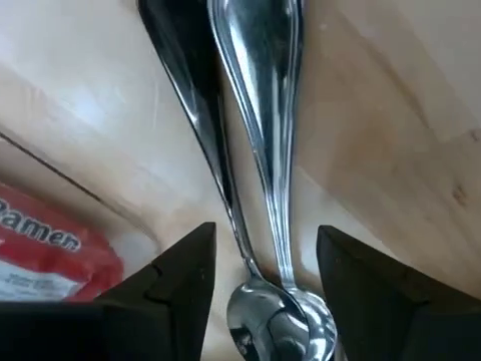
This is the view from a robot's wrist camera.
1. How far should you strafe to line up with the dark utensil located at (x=183, y=90)? Tell me briefly.
2.5 cm left to line up with the dark utensil located at (x=183, y=90).
2. Where along the depth axis is the metal spoon located at (x=267, y=150), counting from the camera? Tell me briefly.
Estimated at 9.2 cm.
3. What planar move lines the claw up with the metal spoon located at (x=267, y=150), no forward motion? Tell me briefly.
0.3 cm left and 3.2 cm up to line up with the metal spoon located at (x=267, y=150).
